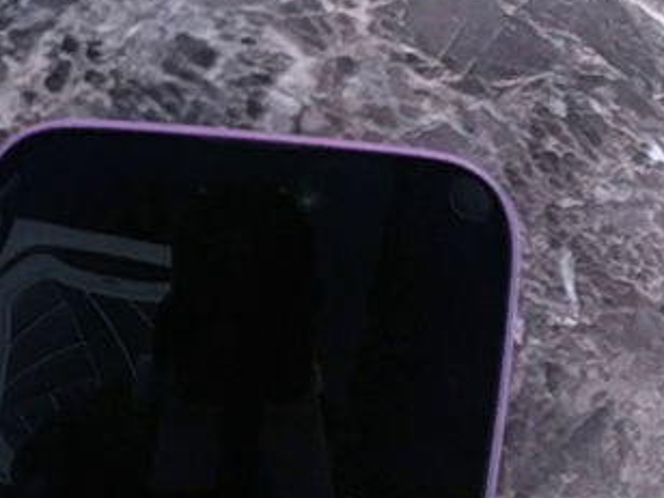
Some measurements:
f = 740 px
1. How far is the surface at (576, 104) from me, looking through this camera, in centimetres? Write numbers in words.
thirteen centimetres
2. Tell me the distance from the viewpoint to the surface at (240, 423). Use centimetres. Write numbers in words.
ten centimetres
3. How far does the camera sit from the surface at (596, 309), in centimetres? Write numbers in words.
twelve centimetres
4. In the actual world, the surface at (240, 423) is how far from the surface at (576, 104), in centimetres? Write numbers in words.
eight centimetres
